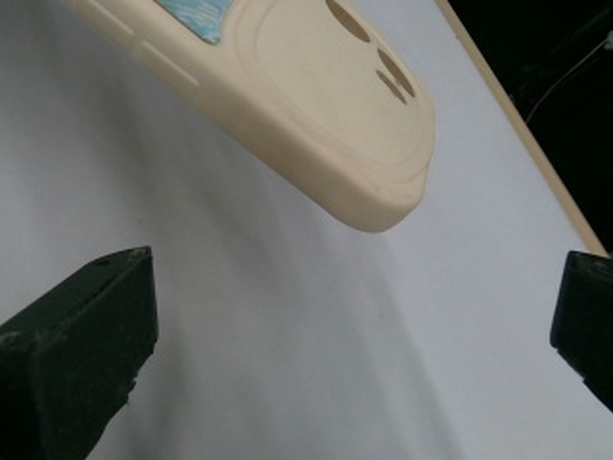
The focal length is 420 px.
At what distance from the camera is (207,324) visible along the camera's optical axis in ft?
0.46

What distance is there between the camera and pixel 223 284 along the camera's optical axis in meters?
0.15

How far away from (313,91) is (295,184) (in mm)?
22

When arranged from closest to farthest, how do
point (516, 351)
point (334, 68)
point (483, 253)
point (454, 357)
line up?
point (334, 68)
point (454, 357)
point (516, 351)
point (483, 253)

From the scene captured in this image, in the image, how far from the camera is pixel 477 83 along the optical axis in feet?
1.14

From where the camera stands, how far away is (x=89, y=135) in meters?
0.15

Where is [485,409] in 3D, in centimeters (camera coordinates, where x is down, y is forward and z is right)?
(8.1, 18.6, 8.1)

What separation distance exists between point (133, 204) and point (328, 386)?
0.10 meters

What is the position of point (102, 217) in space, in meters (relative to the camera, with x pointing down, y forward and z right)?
(-0.004, 0.140, -0.068)

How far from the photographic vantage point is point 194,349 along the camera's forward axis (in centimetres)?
13.5

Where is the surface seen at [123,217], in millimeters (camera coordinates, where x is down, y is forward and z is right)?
(-4, 144, -63)

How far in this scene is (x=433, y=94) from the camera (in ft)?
0.98

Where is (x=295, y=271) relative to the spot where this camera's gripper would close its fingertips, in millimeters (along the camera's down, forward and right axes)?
(10, 57, -14)

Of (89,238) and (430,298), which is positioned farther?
(430,298)

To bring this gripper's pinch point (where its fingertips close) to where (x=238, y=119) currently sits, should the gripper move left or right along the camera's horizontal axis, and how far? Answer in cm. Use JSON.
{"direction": "left", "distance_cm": 2.4}

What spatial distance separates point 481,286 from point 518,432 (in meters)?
0.07

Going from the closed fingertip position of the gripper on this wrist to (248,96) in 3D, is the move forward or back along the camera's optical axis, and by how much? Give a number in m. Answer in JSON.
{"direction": "back", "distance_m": 0.031}

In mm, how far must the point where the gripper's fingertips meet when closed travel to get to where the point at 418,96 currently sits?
53

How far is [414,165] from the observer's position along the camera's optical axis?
10.0 cm

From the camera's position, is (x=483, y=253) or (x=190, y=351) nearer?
(x=190, y=351)

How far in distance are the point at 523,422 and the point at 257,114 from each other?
7.68 inches

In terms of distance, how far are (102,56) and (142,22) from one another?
0.366 feet

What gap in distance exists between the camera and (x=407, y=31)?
326 millimetres

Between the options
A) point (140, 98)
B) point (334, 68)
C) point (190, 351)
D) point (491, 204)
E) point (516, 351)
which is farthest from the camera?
point (491, 204)

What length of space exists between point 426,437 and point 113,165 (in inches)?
6.22

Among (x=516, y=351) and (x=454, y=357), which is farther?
(x=516, y=351)

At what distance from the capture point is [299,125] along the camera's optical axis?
0.08 meters
